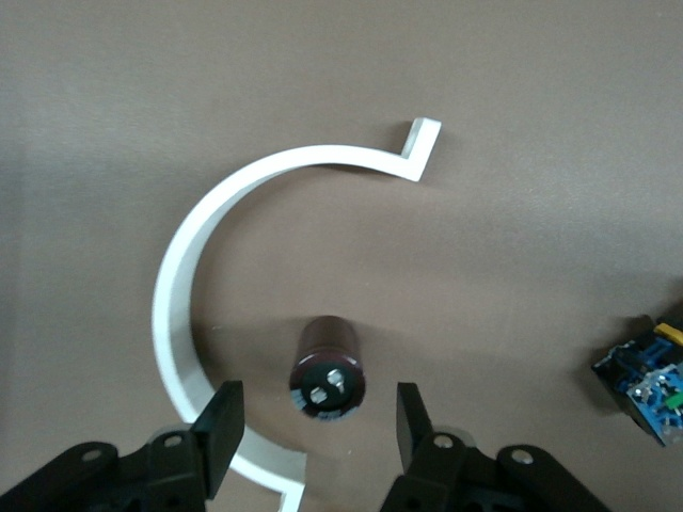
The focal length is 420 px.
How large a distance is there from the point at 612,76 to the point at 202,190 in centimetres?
19.0

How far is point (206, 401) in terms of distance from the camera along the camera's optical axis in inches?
7.38

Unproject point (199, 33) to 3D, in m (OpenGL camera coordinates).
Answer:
(-0.063, 0.098, -0.178)

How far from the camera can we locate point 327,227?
19.1 cm

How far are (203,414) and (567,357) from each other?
0.171m

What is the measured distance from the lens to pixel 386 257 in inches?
7.64

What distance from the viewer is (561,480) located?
96 mm

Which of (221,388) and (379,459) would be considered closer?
(221,388)

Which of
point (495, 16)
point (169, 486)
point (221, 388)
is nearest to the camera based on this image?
point (169, 486)

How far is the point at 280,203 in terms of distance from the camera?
7.44 inches

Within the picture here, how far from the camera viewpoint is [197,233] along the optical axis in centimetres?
16.9

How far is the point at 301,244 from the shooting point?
0.631 feet

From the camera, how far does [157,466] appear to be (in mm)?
102

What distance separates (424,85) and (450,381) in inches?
5.51

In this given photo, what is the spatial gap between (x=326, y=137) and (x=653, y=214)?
157mm

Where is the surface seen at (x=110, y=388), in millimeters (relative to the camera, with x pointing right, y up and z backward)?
(-117, -64, -204)

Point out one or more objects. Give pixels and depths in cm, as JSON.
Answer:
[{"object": "white curved bracket", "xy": [183, 321], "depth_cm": 18.3}, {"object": "capacitor", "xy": [329, 369], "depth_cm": 15.3}]

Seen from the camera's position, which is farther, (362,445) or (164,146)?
(362,445)
